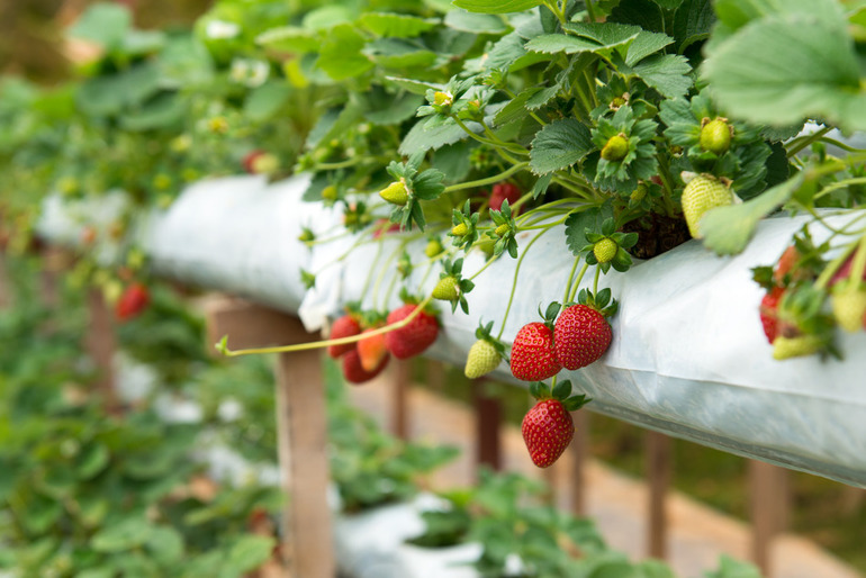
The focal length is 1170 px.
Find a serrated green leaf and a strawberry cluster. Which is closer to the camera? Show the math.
Serrated green leaf: pixel (742, 218), depth: about 52.6 cm
Strawberry cluster: pixel (380, 340), depth: about 81.6 cm
Depths: 52.6 < 81.6
Closer: serrated green leaf
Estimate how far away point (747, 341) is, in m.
0.556
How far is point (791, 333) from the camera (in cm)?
51.8
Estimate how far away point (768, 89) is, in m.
0.493
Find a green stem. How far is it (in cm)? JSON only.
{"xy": [326, 342], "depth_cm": 73.9}
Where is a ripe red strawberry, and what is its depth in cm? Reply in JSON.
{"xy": [547, 431], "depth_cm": 66.1}
